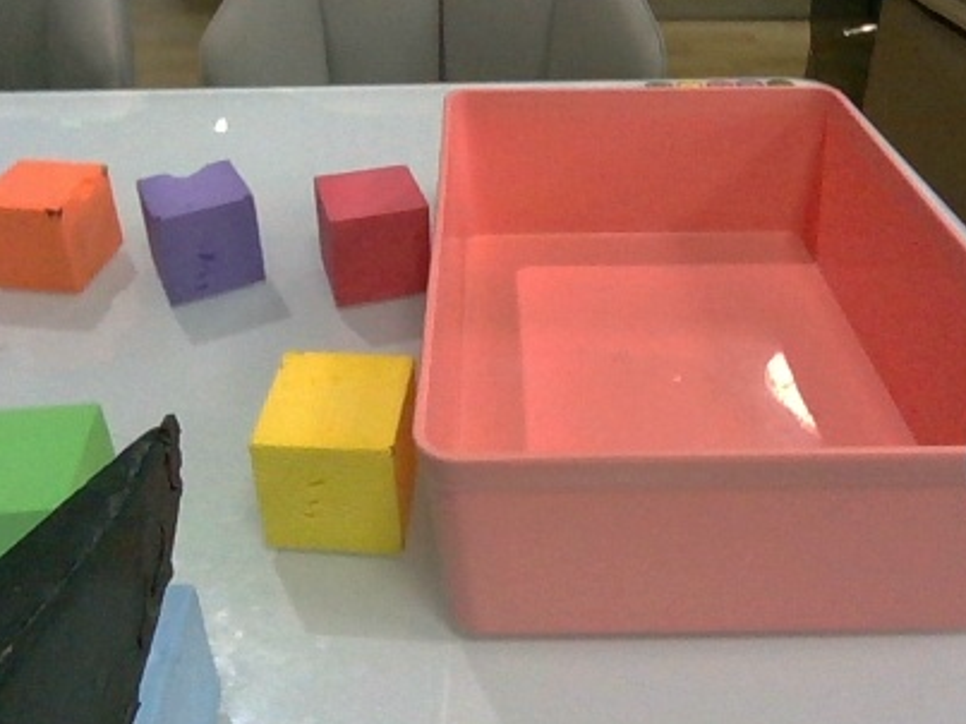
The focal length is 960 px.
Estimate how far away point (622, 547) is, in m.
0.342
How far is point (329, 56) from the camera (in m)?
1.070
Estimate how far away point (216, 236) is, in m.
0.567
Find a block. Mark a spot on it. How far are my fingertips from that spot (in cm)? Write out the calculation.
Where the fingertips would meet: pixel (533, 439), depth ≈ 10.0 cm
Block: pixel (331, 447), depth ≈ 38.0 cm
Ahead = object depth − fingertip depth = 38.0 − 10.0 = 28.0 cm
Right of the fingertips ≈ -5.8 cm
Down from the fingertips ≈ 6.6 cm
Total distance = √(ahead² + right² + down²) = √(28.0² + (-5.8)² + 6.6²) = 29.3 cm
